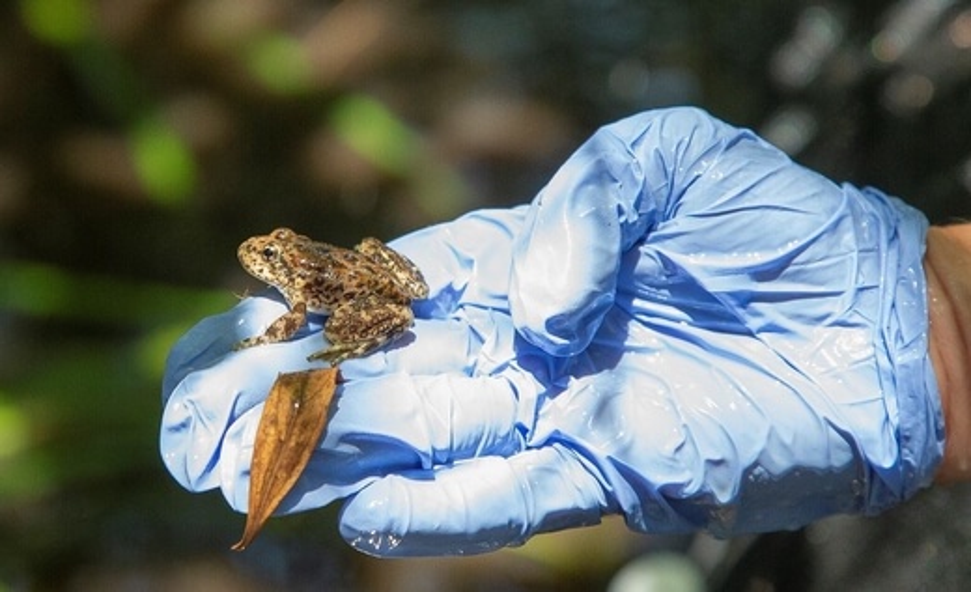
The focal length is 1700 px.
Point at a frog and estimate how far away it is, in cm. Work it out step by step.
Pixel: (335, 292)
Edges: (239, 262), (411, 310)
Apparent size = √((411 − 239)² + (310 − 262)²) = 179 px
Real size ≈ 4.3 cm
Depth = focal length × real size ÷ apparent size = 1700 × 4.3 ÷ 179 = 40.8 cm
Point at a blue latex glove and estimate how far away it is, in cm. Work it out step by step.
Pixel: (609, 361)
Edges: (161, 439), (923, 305)
Apparent size = √((923 − 161)² + (439 − 305)²) = 774 px
Real size ≈ 18.1 cm
Depth = focal length × real size ÷ apparent size = 1700 × 18.1 ÷ 774 = 39.8 cm
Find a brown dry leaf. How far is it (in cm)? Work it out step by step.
Pixel: (286, 441)
Edges: (241, 549), (314, 370)
Apparent size = √((314 − 241)² + (549 − 370)²) = 193 px
Real size ≈ 4.2 cm
Depth = focal length × real size ÷ apparent size = 1700 × 4.2 ÷ 193 = 37.0 cm
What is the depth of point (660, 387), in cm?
40.2
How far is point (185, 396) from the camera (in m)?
0.38
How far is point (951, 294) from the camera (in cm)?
41.0
